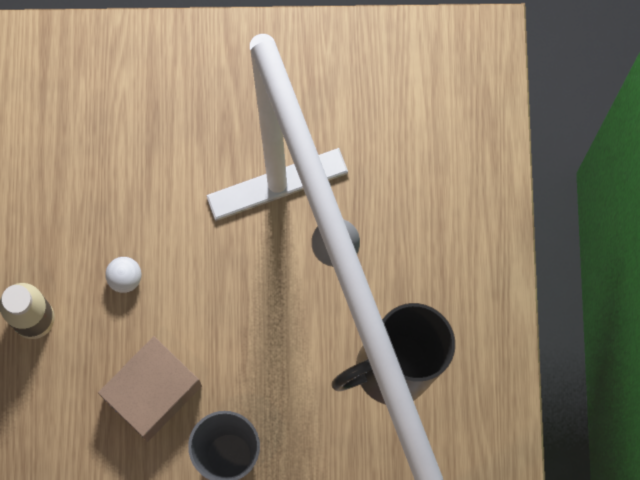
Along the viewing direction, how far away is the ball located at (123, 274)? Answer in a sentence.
The ball located at (123, 274) lies at roughly 1.91 metres from the camera.
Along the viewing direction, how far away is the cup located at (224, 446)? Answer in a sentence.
The cup located at (224, 446) lies at roughly 1.90 metres from the camera.
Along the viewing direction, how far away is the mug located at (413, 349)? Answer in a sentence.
The mug located at (413, 349) lies at roughly 1.58 metres from the camera.
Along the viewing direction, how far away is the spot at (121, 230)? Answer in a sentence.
The spot at (121, 230) lies at roughly 1.96 metres from the camera.
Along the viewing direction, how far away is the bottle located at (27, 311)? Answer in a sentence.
The bottle located at (27, 311) lies at roughly 1.84 metres from the camera.
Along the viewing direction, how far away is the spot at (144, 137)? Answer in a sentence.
The spot at (144, 137) lies at roughly 1.99 metres from the camera.
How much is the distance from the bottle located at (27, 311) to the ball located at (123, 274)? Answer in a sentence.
The direct distance between the bottle located at (27, 311) and the ball located at (123, 274) works out to 0.12 metres.
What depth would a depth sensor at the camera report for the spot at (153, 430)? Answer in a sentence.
The spot at (153, 430) has a depth from the camera of 1.88 metres.
